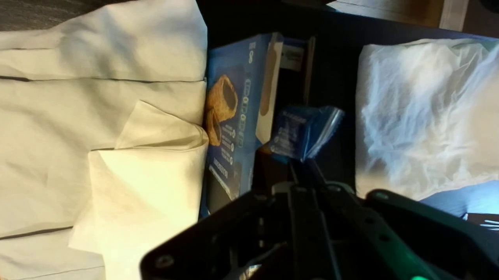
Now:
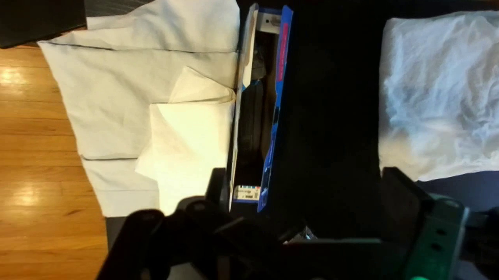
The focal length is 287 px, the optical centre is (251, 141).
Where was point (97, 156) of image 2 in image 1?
[6, 232]
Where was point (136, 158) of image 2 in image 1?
[70, 227]
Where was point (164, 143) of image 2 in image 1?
[111, 203]
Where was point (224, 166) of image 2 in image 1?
[193, 224]
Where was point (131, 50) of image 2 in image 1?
[56, 80]
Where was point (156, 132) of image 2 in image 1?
[99, 190]
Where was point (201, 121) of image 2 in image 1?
[164, 170]
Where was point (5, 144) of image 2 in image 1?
out of view
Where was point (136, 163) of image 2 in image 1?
[69, 234]
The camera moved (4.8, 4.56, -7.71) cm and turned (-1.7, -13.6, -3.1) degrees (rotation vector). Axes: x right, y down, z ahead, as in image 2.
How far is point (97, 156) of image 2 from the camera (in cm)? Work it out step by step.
In image 1: (6, 232)
Lens distortion: small
Without the rotation = (6, 232) rotated by (1.7, 13.6, 3.1) degrees = (103, 200)
Disparity in y = 200 - 156 = 44 px
Pixels from centre = 200 - 141 = 59 px
Depth = (focal length * move down - pixels from centre * move ahead) / disparity = (287 * 4.56 - 59 * (-7.71)) / 44 = (1308.72 - (-454.89)) / 44 = 1763.61 / 44 = 40.1 cm
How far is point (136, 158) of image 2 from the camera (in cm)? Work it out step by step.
In image 1: (70, 227)
Lens distortion: small
Without the rotation = (70, 227) rotated by (1.7, 13.6, 3.1) degrees = (152, 202)
Disparity in y = 202 - 158 = 44 px
Pixels from centre = 202 - 141 = 61 px
Depth = (focal length * move down - pixels from centre * move ahead) / disparity = (287 * 4.56 - 61 * (-7.71)) / 44 = (1308.72 - (-470.31)) / 44 = 1779.03 / 44 = 40.4 cm
